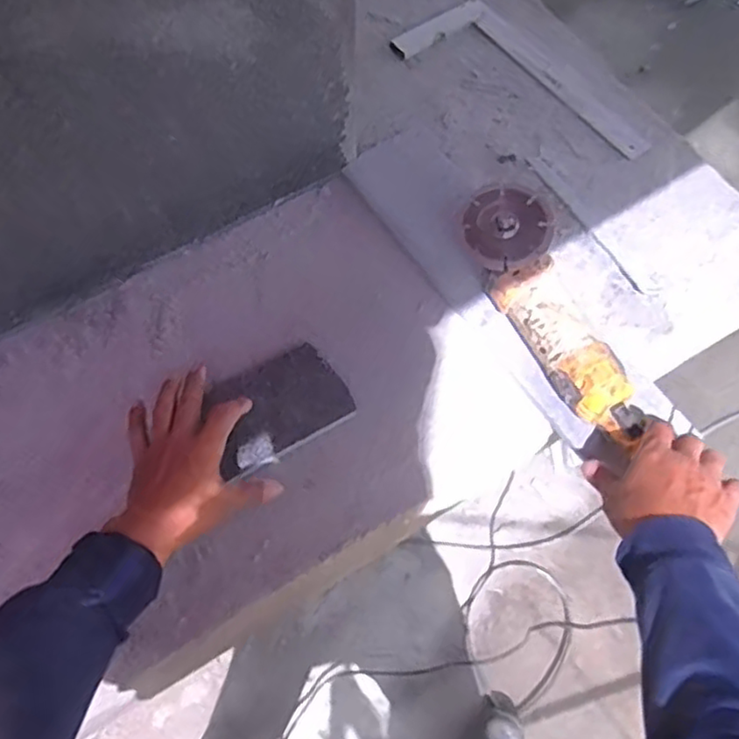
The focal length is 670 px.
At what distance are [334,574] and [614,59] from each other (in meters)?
1.72

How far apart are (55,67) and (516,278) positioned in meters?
0.46

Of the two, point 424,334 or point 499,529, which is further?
point 499,529

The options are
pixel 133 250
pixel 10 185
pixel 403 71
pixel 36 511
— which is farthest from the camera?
pixel 403 71

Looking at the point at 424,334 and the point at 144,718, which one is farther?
the point at 144,718

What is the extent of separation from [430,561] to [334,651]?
259 mm

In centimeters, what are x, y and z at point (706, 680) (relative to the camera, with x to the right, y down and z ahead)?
(20.5, 19.0, 41.2)

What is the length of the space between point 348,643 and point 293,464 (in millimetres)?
747

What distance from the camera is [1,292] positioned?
702 mm

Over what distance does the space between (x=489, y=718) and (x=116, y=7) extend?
1245 millimetres

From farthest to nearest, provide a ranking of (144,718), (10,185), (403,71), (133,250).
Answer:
1. (144,718)
2. (403,71)
3. (133,250)
4. (10,185)

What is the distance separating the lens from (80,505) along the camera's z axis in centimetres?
69.6

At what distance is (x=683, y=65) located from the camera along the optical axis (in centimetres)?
209.5

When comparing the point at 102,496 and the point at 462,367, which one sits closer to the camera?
the point at 102,496

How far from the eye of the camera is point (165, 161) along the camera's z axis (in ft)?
2.31

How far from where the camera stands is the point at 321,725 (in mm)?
1266

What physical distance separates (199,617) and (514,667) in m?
0.85

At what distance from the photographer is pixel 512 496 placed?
1450 mm

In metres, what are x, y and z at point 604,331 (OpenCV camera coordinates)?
(0.270, -0.044, 0.776)

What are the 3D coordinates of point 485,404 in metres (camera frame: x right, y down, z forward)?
(0.254, 0.078, 1.479)

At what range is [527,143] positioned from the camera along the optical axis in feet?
2.96

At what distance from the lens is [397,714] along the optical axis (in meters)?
1.27

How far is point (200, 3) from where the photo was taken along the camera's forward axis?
58.1 centimetres
